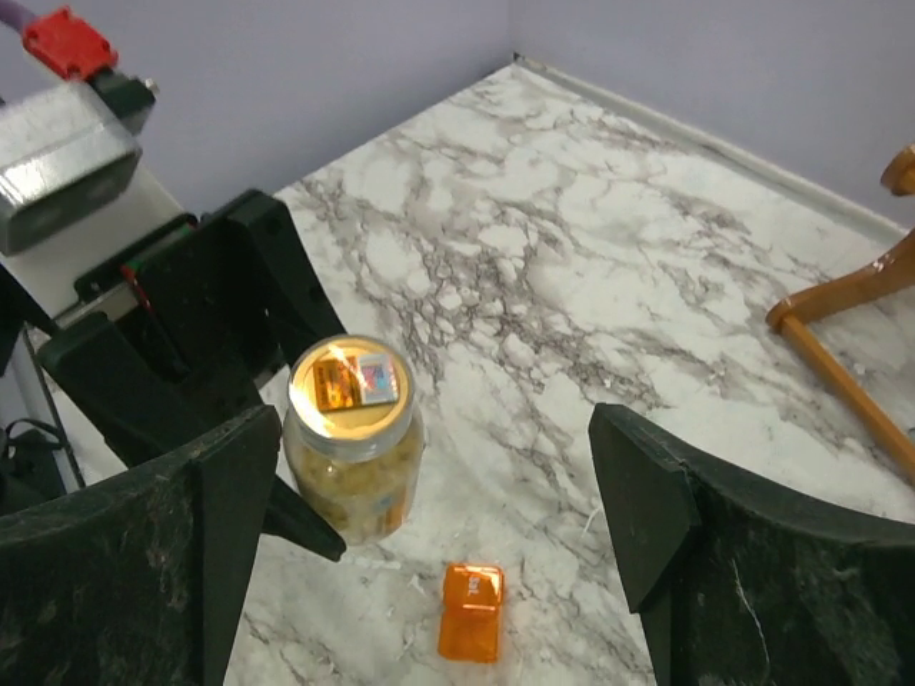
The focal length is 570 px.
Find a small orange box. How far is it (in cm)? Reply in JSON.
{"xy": [475, 586], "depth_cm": 37.1}
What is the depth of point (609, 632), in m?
0.366
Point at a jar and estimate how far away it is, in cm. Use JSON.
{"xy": [353, 436], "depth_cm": 16.6}
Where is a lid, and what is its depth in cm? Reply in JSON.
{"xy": [350, 385], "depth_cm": 17.5}
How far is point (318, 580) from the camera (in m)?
0.408
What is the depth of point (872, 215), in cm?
55.5
